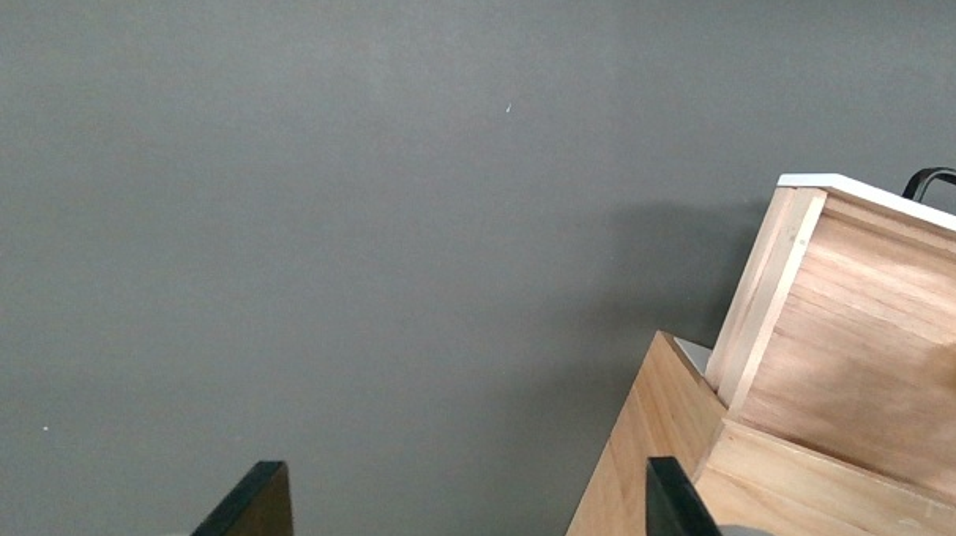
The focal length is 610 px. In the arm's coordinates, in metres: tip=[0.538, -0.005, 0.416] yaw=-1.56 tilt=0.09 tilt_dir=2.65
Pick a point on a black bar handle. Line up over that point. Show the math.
Black bar handle: pixel (920, 182)
Spot straight below the gripper: (518, 258)
Error right in the picture ≈ 0.287 m
Error up in the picture ≈ 0.071 m
Picture right, in the arm's axes = (cos(yaw), sin(yaw)) = (cos(-1.56), sin(-1.56)) = (0.011, -1.000)
Picture up, in the arm's axes = (-sin(yaw), cos(yaw)) = (1.000, 0.011)
Move = error right × picture right + error up × picture up = 0.287 × (0.011, -1.000) + 0.071 × (1.000, 0.011) = (0.074, -0.286) m
Target = tip + move = (0.538, -0.005) + (0.074, -0.286) = (0.612, -0.291) m
Distance to move = √(0.074² + (-0.286)²) = 0.295 m
Lined up already (within 0.02 m)? 0.295 ≥ 0.02, so no
